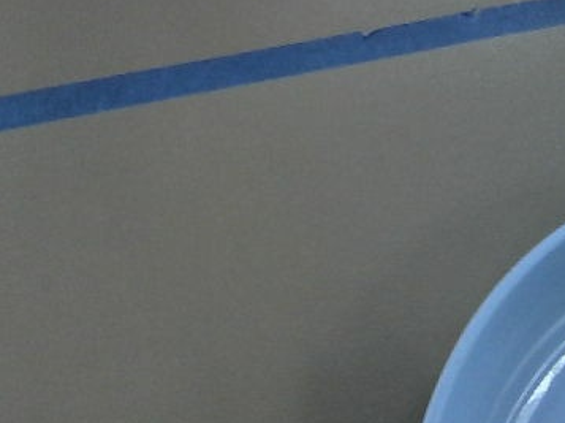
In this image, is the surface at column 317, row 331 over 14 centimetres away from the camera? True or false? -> true
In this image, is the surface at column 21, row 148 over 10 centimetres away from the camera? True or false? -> true
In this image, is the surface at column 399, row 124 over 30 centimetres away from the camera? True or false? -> false
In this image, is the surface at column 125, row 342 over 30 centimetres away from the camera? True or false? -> false
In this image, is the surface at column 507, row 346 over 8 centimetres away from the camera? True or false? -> true
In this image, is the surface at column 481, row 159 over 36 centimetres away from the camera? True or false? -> false
